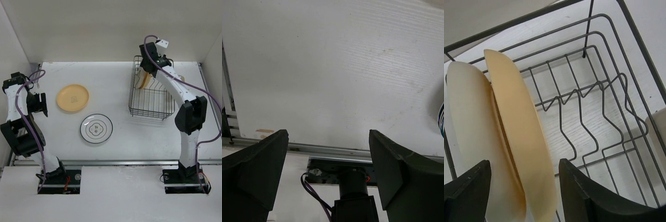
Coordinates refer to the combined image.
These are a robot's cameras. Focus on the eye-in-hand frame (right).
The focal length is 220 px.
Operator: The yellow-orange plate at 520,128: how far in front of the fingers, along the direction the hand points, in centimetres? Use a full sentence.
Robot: The axial distance from the jaws to the yellow-orange plate at 520,128 is 2.5 centimetres.
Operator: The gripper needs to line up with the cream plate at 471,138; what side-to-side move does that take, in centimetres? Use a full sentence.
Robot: The side offset from the fingertips to the cream plate at 471,138 works out to 3.8 centimetres to the left.
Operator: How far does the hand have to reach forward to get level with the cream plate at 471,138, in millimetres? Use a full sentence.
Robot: Counting only the direction the gripper points, the cream plate at 471,138 is ahead of the jaw tips by 19 millimetres.
